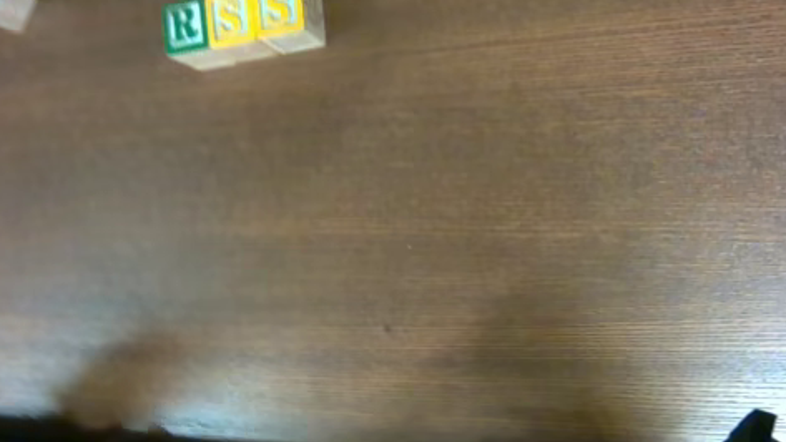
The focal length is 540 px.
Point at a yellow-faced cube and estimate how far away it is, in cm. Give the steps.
Pixel: (275, 4)
Endpoints: (260, 18), (323, 11)
Size in pixels = sqrt((323 - 260)^2 + (18 - 11)^2) = 63 px
Real size: about 3.7 cm
Depth = focal length * real size / size in pixels = 540 * 3.7 / 63 = 31.7 cm
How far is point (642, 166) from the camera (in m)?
0.29
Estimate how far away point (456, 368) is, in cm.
32.8
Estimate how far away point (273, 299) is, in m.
0.36
